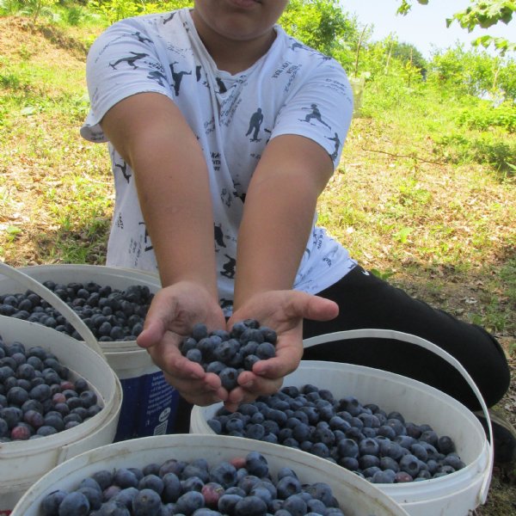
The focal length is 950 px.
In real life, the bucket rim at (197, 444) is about 236 millimetres long.
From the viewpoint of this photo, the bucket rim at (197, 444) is 636 millimetres away.
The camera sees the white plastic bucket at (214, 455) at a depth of 639 millimetres.
